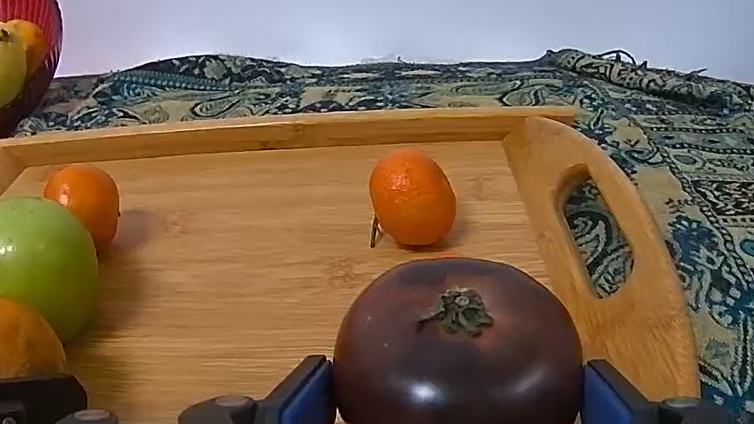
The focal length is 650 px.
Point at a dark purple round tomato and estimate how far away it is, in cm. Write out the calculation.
Position in the image: (456, 371)
Opposite edges: (333, 375), (583, 375)
Span in pixels = 583 - 333 = 250 px
Physical span ≈ 5.4 cm
Distance from the camera = focal length * physical span / span in pixels = 650 * 5.4 / 250 = 14.0 cm
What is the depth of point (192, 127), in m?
0.354
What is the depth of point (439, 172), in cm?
26.8
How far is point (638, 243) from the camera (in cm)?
23.2
